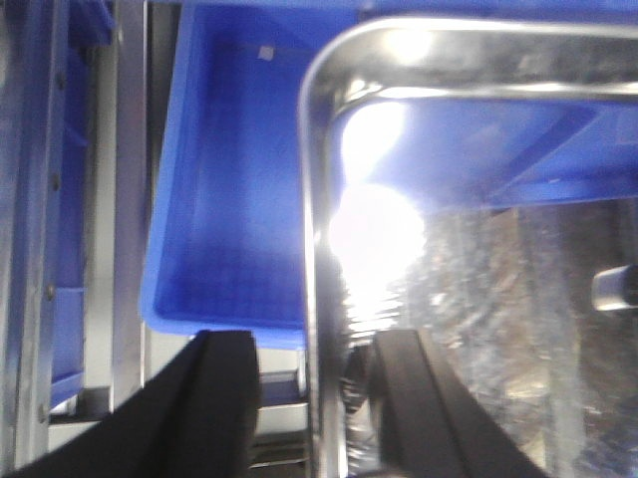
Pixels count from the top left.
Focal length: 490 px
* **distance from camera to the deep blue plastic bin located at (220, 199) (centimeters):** 68.4
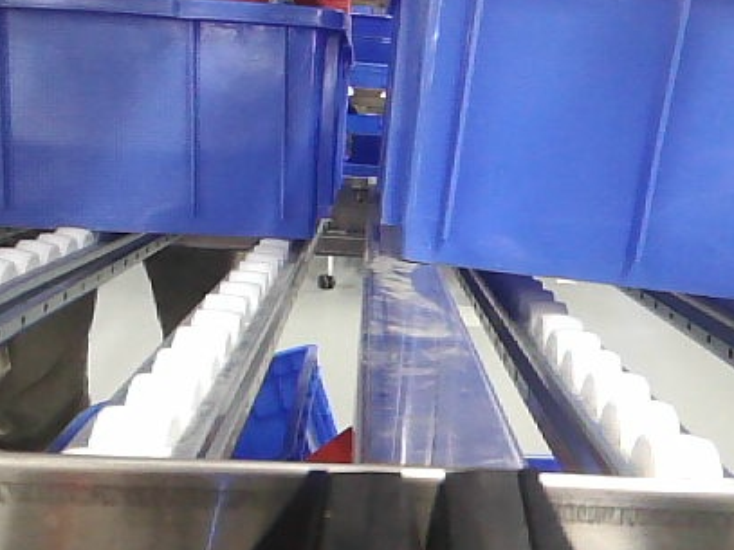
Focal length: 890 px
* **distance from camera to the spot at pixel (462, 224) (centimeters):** 46.9
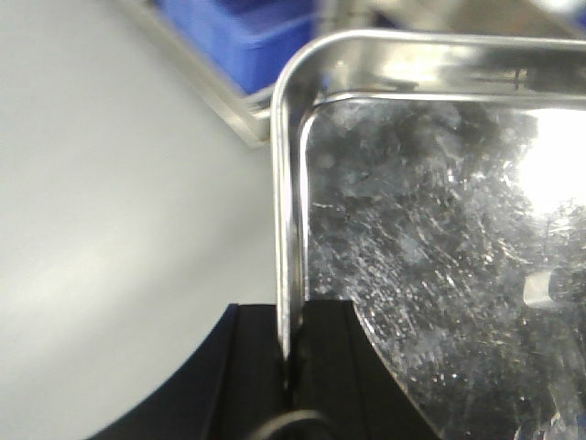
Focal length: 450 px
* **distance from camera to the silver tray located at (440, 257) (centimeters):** 16.7
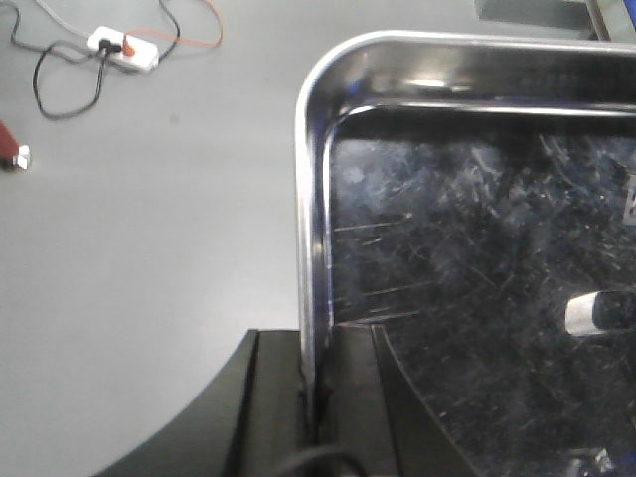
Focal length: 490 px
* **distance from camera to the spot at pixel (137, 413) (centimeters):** 112.7
